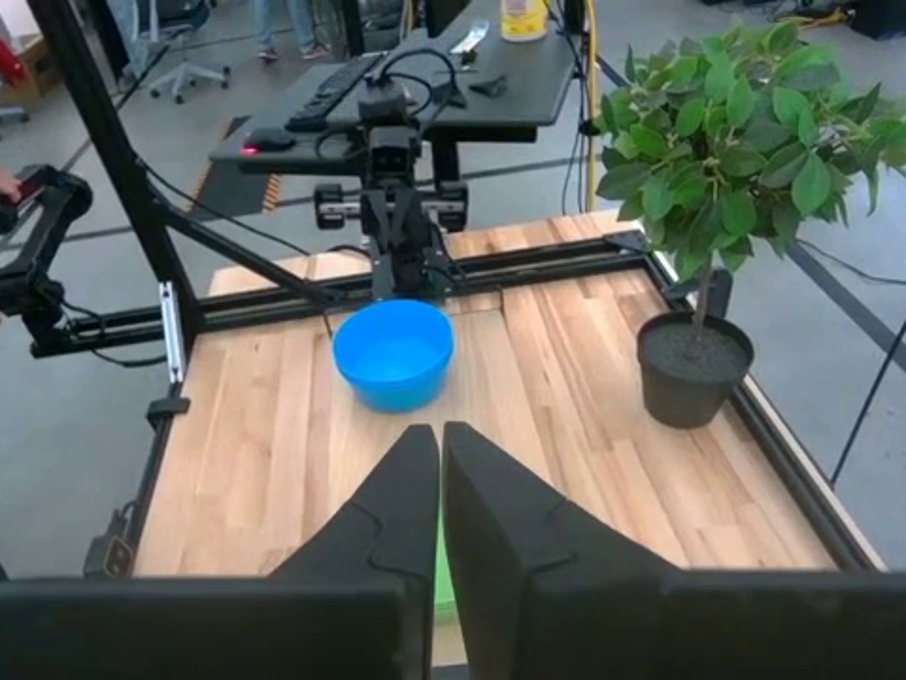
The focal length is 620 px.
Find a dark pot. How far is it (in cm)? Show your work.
Position in the image: (695, 359)
Edge pixels: (695, 329), (695, 425)
Span in pixels = 425 - 329 = 96 px
Actual span ≈ 11.0 cm
Depth = focal length * actual span / span in pixels = 620 * 11.0 / 96 = 71.0 cm
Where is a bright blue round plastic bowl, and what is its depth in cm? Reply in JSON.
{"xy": [393, 342], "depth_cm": 64.5}
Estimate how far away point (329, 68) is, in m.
1.672
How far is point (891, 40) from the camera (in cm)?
342.3
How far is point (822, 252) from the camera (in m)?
2.192
